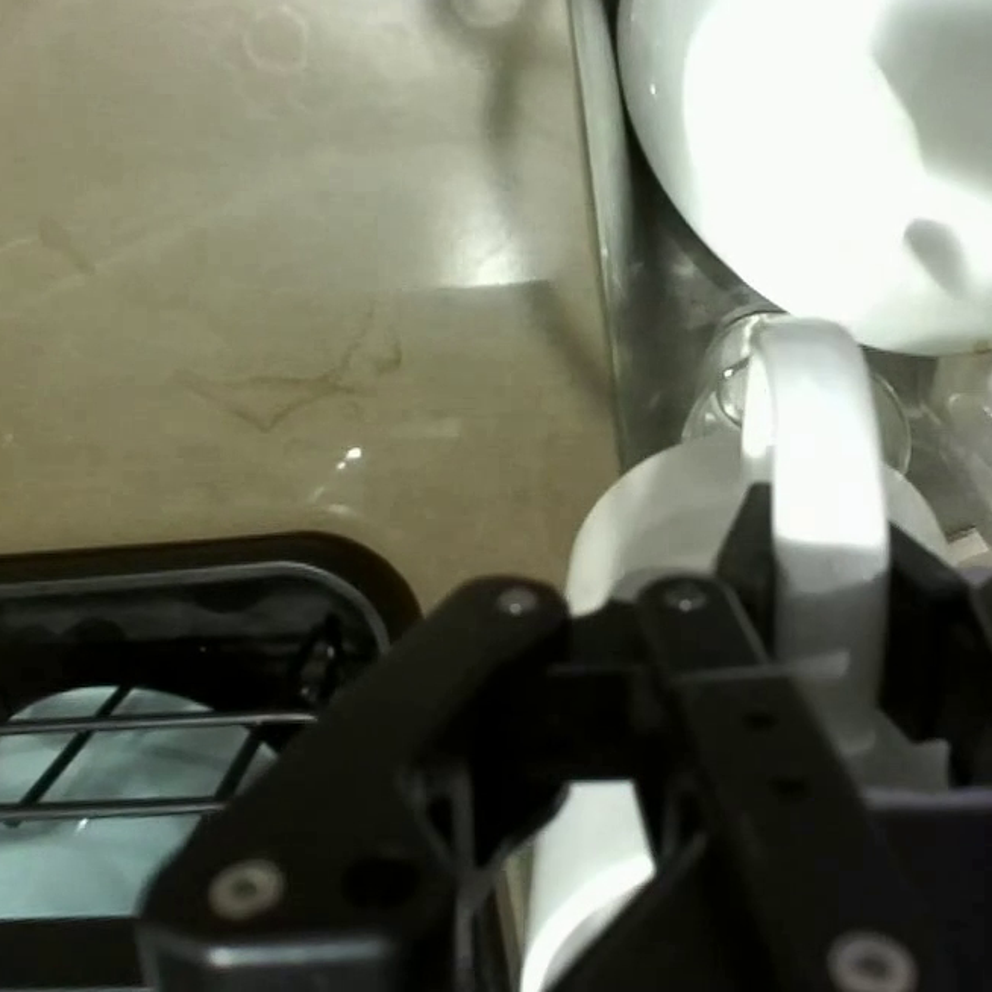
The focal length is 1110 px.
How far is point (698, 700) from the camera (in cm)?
9.7
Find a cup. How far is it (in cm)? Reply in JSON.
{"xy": [889, 56], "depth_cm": 31.8}
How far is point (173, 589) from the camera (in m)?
0.28
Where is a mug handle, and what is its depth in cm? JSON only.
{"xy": [809, 387], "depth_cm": 15.5}
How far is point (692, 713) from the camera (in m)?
0.10
